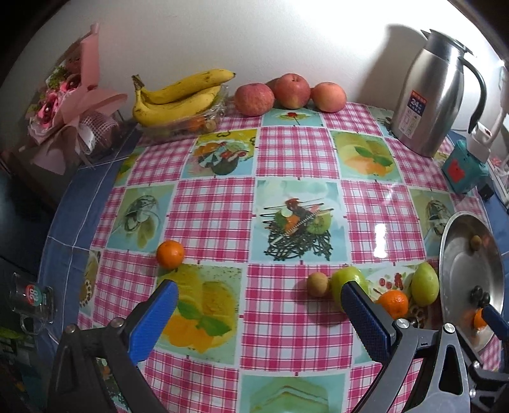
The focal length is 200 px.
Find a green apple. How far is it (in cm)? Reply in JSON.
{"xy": [347, 274], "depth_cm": 17.2}
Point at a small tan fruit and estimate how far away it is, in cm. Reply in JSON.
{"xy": [317, 280], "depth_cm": 18.6}
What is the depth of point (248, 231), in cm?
24.1
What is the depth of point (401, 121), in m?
0.27
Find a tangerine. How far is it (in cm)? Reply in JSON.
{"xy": [170, 253], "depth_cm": 20.9}
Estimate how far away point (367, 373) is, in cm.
14.6
